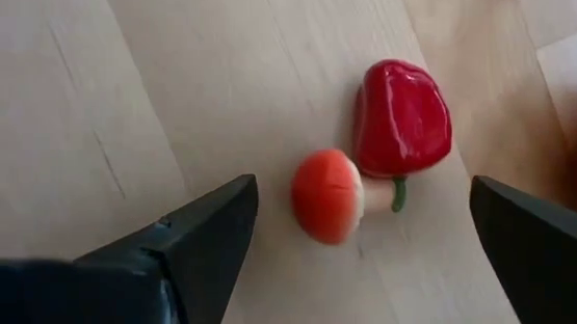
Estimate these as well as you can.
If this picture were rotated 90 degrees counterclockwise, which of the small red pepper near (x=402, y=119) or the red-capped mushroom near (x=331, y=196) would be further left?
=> the small red pepper
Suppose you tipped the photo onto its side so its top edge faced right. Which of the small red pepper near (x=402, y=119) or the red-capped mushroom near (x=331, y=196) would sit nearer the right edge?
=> the small red pepper
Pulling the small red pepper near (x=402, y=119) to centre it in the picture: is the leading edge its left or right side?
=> left
